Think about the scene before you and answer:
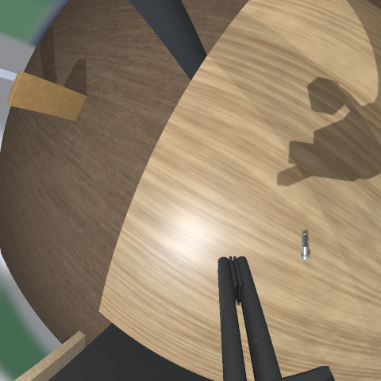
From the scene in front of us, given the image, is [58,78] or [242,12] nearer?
[242,12]

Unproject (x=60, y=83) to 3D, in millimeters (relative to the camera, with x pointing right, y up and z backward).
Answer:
(-1524, 1196, -1500)

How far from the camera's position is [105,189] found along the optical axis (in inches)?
50.72

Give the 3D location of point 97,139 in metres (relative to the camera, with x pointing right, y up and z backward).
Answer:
(-0.729, 0.393, -1.291)

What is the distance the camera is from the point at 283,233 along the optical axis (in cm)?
16.6

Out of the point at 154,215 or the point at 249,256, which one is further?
the point at 154,215

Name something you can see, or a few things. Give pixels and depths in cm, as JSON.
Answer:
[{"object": "bolt", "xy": [305, 247], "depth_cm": 15.2}]

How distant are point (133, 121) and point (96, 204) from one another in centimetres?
69.0

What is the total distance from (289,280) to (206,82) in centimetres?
23.8

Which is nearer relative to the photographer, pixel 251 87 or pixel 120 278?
pixel 251 87

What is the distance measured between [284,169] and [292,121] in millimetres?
51

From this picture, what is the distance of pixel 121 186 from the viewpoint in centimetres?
123.8

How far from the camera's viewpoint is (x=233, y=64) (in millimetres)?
169

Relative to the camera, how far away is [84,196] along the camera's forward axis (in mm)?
1380

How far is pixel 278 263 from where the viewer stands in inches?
6.67

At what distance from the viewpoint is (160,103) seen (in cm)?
110.2

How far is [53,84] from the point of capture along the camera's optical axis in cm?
97.7

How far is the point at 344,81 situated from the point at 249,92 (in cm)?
11.7
